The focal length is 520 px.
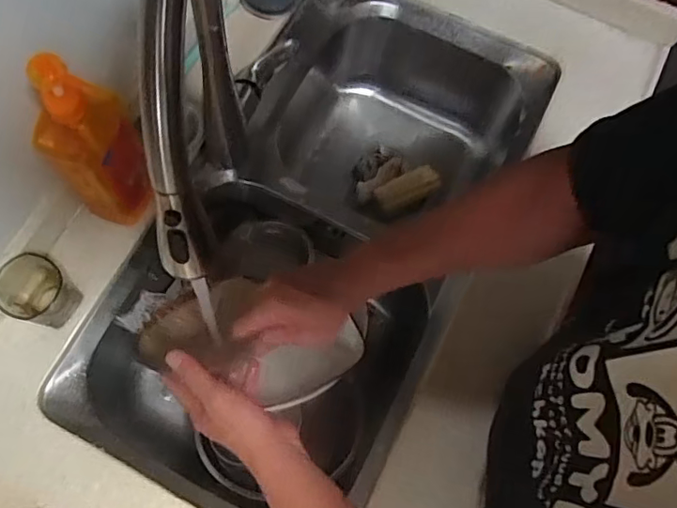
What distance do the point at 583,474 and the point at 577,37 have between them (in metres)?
0.655

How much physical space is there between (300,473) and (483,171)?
2.124 feet

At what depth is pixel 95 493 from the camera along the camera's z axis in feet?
1.802

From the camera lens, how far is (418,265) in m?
0.497

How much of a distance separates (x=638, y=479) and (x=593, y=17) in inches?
27.68

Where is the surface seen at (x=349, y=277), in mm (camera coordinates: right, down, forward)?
(9, 23, 513)

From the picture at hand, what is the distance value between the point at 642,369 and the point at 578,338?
155 millimetres

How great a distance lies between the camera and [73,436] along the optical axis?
56.6 cm

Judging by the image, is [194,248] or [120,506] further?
[120,506]

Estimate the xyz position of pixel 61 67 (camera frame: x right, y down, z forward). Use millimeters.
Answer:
(-240, -162, 437)

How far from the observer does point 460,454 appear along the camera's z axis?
610mm

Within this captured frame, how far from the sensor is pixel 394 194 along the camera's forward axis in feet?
2.916

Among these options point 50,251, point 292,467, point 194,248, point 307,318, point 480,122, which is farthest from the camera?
point 480,122

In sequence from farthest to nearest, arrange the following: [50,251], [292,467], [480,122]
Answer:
[480,122] → [50,251] → [292,467]

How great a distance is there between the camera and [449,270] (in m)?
0.495

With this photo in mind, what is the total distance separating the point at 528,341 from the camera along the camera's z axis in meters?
0.679

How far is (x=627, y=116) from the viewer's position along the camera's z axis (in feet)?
1.301

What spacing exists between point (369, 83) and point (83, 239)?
0.573 metres

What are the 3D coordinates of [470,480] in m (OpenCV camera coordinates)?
(0.146, 0.255, 0.598)

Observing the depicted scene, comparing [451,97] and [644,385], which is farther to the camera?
[451,97]

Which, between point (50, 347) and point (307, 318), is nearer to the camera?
point (307, 318)

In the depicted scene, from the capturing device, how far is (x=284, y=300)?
48.3 cm

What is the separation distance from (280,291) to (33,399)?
0.339 metres
